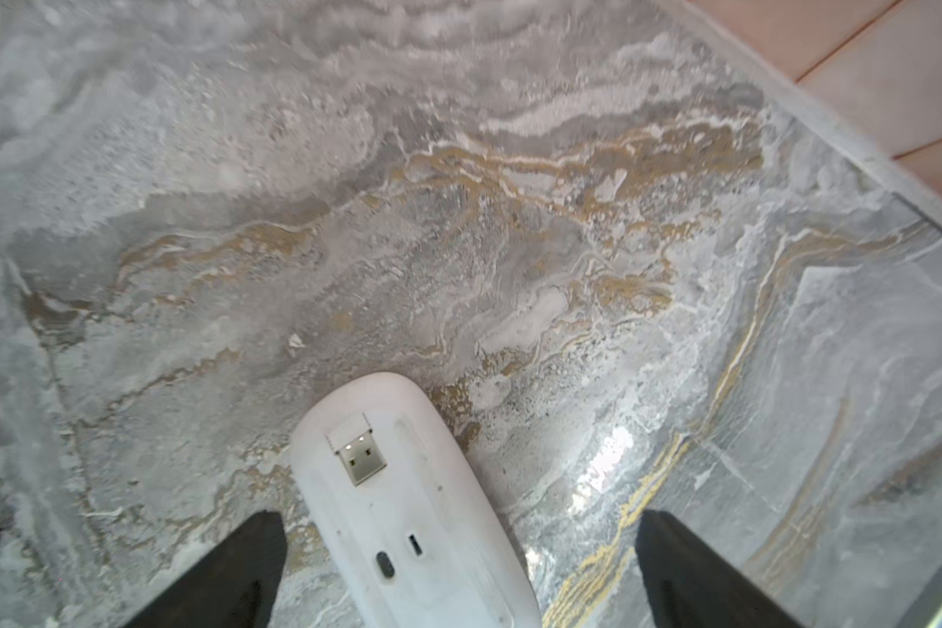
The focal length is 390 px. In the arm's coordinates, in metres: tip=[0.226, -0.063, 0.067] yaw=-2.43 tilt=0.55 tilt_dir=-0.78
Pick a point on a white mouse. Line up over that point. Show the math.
White mouse: pixel (403, 516)
Where the gripper would land: (474, 473)
Error right in the image ≈ -0.024 m
Error up in the image ≈ -0.012 m
Image right, in the arm's axes = (cos(yaw), sin(yaw)) = (cos(-2.43), sin(-2.43)) = (-0.757, -0.653)
Image up, in the arm's axes = (-sin(yaw), cos(yaw)) = (0.653, -0.757)
Move = error right × image right + error up × image up = -0.024 × (-0.757, -0.653) + (-0.012) × (0.653, -0.757) = (0.010, 0.025) m
Target = tip + move = (0.226, -0.063) + (0.010, 0.025) = (0.236, -0.038) m
Length of the move = √(0.010² + 0.025²) = 0.027 m
Lined up already (within 0.02 m)? 0.027 ≥ 0.02, so no
